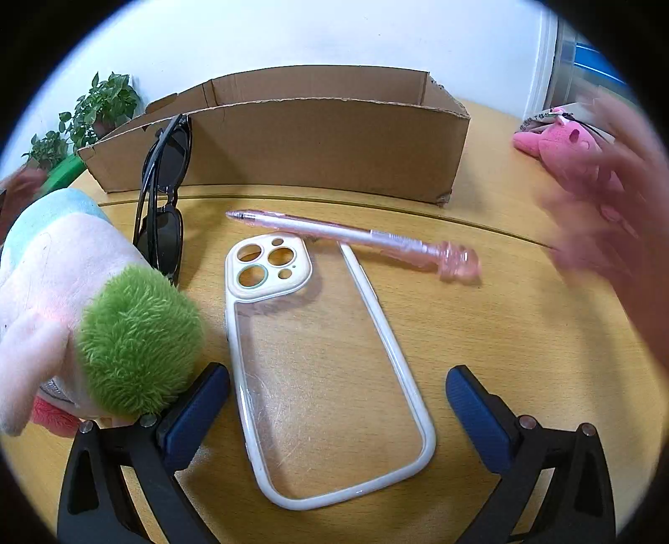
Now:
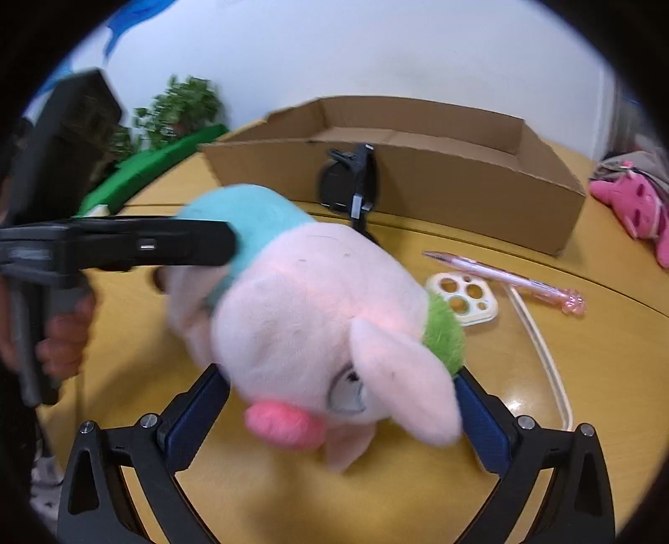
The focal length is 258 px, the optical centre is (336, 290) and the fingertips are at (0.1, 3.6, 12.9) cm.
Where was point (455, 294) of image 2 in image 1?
[252, 263]
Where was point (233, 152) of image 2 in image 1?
[97, 153]
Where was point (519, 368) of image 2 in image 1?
[345, 357]
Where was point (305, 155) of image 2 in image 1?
[146, 142]
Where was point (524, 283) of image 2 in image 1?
[360, 236]
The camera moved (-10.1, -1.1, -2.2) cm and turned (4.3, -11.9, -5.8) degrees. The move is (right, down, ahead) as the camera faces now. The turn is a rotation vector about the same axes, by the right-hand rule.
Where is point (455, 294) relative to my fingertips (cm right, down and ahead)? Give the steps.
In image 1: (252, 263)
Lens distortion: too large to triangulate
Estimated depth: about 17.0 cm
Right of the camera: about 8.5 cm
Down from the camera: about 0.3 cm
Offset = (right, down, depth) - fingertips = (8.5, 0.3, 17.0) - (0.1, 3.6, 12.9) = (8.4, -3.3, 4.1) cm
Would the fingertips close on that exact spot? no
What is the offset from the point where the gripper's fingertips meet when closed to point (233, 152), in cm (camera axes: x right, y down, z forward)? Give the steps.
In image 1: (97, 153)
Lens distortion: too large to triangulate
Estimated depth: about 25.6 cm
Right of the camera: about -12.1 cm
Down from the camera: about -16.3 cm
Offset = (right, down, depth) - fingertips = (-12.1, -16.3, 25.6) - (0.1, 3.6, 12.9) = (-12.2, -19.9, 12.7) cm
Would the fingertips close on that exact spot? no
